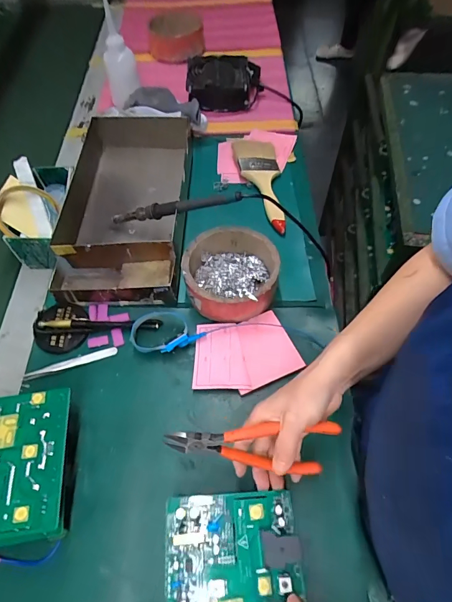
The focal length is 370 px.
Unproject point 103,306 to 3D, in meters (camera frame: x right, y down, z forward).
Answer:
(-0.163, 0.007, 0.494)

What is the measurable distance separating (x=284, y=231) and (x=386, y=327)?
25.8cm

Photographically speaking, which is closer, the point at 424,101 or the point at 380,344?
the point at 380,344

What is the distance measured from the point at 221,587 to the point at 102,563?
0.128 meters

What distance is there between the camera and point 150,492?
15.41 inches

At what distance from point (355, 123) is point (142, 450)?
3.002 feet

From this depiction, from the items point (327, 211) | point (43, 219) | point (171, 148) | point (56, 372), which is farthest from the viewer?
point (327, 211)

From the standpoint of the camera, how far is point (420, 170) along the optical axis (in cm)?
72.2

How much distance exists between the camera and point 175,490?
0.393 meters

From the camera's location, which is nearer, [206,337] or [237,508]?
[237,508]

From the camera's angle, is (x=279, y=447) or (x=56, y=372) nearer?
(x=279, y=447)

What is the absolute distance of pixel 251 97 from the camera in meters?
0.715

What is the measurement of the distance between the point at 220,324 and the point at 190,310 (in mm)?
50

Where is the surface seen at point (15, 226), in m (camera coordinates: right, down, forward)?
(-0.282, -0.099, 0.497)

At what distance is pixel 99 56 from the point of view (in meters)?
0.656

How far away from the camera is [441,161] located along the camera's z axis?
2.453ft

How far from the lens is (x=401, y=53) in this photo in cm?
204.2

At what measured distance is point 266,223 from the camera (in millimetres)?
560

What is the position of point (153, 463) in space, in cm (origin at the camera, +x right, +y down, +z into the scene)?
(-7.9, 17.6, 40.4)

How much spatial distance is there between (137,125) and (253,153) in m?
0.197

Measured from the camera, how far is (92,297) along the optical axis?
480 millimetres

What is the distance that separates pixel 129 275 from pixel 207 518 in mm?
296

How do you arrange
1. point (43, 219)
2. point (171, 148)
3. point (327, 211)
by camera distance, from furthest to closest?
point (327, 211) → point (171, 148) → point (43, 219)
